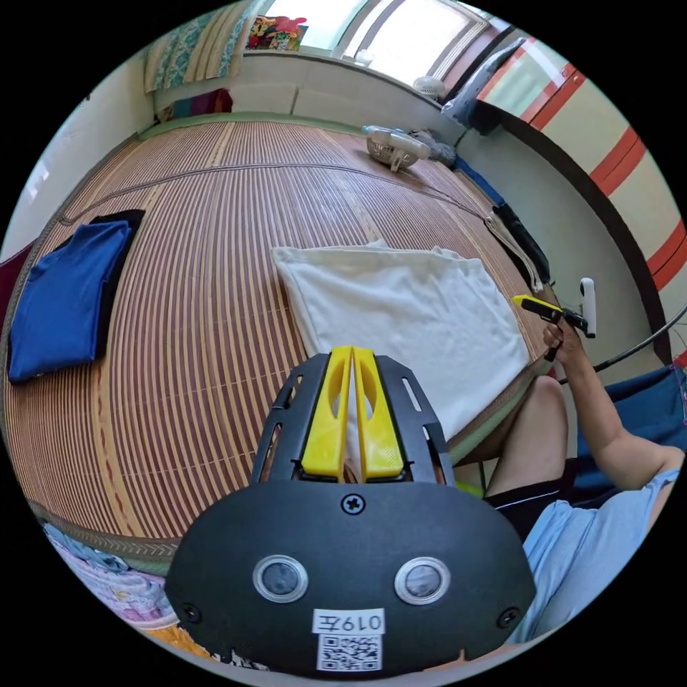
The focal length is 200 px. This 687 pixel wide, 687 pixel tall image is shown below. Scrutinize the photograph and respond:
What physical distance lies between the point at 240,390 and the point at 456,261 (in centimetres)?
56.8

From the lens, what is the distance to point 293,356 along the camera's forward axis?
25.7cm

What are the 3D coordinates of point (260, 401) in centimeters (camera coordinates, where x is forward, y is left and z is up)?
(22.5, 10.5, -6.2)

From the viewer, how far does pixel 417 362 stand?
32.3 cm

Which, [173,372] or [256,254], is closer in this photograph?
[173,372]

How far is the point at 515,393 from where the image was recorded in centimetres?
42.3

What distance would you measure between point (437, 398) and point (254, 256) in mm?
383

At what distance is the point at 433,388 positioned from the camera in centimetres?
32.1

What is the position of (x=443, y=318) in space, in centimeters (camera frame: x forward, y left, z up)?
(38.4, -19.8, 6.6)

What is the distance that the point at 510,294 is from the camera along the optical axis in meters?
0.580

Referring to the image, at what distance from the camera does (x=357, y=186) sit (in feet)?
1.561

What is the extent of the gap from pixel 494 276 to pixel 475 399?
1.642 feet

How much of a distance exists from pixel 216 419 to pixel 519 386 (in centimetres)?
67.5

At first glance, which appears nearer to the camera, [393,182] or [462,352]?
[462,352]

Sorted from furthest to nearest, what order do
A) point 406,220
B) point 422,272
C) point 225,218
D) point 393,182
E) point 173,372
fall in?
1. point 393,182
2. point 406,220
3. point 422,272
4. point 225,218
5. point 173,372

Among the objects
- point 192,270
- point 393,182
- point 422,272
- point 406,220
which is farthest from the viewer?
point 393,182

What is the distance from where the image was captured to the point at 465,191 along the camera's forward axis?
1018 millimetres

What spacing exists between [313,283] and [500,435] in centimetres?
71.7

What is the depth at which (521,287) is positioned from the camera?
2.214 feet

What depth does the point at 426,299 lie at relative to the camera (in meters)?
0.377

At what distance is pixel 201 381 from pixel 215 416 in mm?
45

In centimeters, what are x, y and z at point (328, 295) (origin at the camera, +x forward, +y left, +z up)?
(28.1, 2.7, 7.7)
